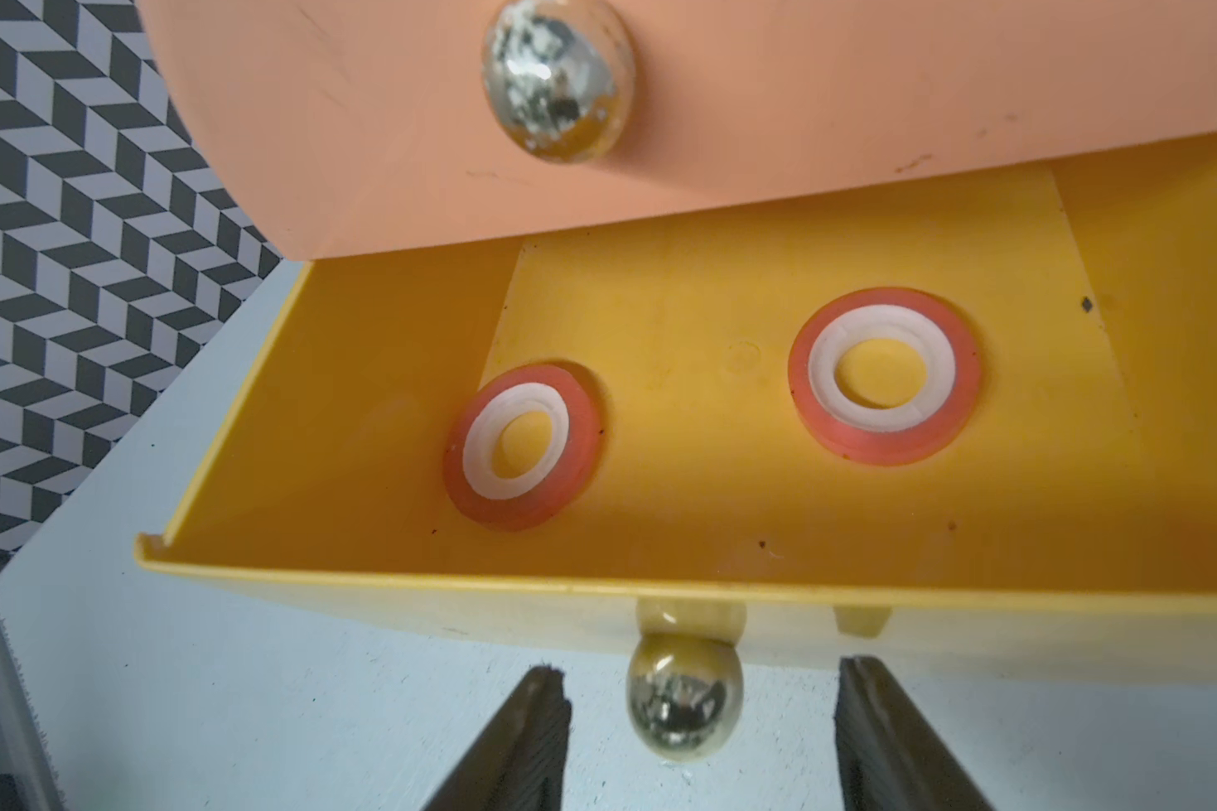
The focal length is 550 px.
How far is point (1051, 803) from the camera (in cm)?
18.2
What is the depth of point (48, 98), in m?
0.407
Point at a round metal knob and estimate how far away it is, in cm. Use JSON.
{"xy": [555, 52], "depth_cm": 6.9}
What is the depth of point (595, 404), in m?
0.185
